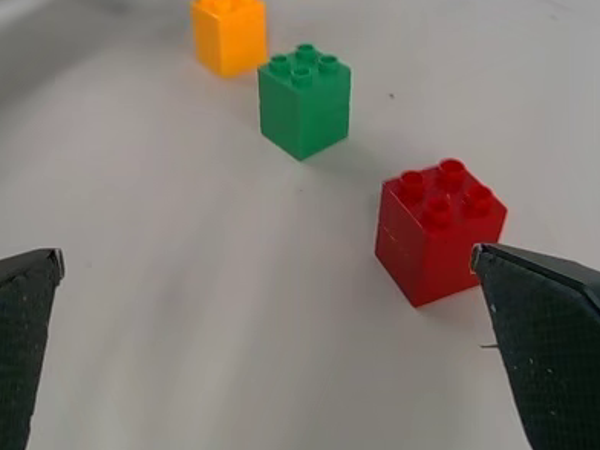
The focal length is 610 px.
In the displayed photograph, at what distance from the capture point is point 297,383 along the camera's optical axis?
20.0 cm

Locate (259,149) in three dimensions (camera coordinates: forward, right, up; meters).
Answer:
(0.296, -0.021, 0.037)

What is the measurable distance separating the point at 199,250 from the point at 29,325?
16.2 cm

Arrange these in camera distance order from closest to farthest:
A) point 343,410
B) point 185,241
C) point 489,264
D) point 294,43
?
point 489,264 → point 343,410 → point 185,241 → point 294,43

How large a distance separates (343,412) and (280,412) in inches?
0.78

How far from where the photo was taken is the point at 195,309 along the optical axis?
223mm

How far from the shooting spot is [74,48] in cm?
37.6

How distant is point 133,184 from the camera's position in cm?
27.8

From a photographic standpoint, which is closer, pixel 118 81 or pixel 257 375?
pixel 257 375

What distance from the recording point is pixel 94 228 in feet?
0.841

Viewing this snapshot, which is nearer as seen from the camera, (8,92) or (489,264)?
(489,264)

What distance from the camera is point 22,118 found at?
0.322 meters

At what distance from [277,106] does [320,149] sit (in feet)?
0.096

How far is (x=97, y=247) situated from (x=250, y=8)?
6.35 inches

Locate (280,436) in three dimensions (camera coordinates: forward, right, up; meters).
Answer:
(0.186, -0.006, -0.065)

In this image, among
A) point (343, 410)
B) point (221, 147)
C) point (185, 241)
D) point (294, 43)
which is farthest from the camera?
point (294, 43)

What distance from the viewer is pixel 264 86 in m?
0.284

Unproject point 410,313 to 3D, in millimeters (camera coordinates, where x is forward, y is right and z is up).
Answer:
(220, 39, -31)

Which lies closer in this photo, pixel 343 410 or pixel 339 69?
pixel 343 410

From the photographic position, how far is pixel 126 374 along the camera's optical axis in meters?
0.203

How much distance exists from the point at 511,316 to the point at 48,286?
0.072 meters

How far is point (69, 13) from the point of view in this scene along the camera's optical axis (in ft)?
1.359
